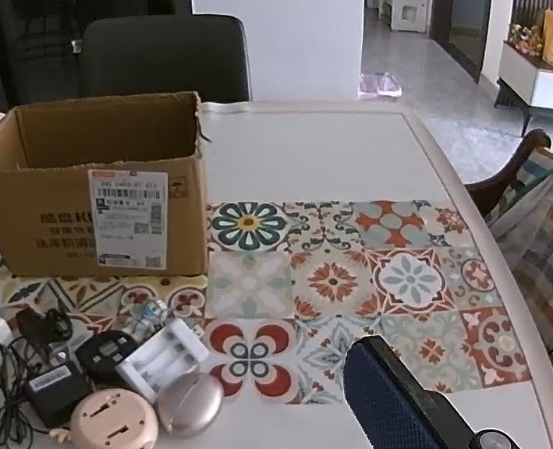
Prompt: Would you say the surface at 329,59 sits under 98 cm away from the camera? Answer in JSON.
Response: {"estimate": false}

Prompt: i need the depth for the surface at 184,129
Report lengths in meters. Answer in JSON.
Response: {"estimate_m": 0.561}

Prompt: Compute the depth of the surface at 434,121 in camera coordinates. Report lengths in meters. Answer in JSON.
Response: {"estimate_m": 2.453}

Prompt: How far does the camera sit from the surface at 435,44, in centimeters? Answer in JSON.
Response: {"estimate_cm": 346.6}

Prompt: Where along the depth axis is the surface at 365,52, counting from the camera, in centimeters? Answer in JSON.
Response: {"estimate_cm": 322.6}

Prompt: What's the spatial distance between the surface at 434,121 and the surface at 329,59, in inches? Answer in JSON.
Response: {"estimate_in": 39.8}

